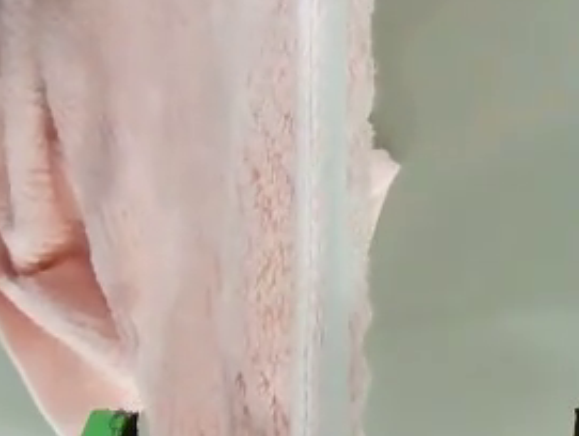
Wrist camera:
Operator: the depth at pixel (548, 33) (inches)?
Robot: approximately 17.6 inches
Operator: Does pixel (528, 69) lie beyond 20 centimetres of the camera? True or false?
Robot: true
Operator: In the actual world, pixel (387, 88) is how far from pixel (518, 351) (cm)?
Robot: approximately 19.3 centimetres
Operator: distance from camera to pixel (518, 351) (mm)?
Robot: approximately 493 millimetres
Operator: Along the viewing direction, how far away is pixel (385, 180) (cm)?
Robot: approximately 47.5 centimetres
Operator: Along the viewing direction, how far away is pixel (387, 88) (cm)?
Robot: approximately 46.7 centimetres
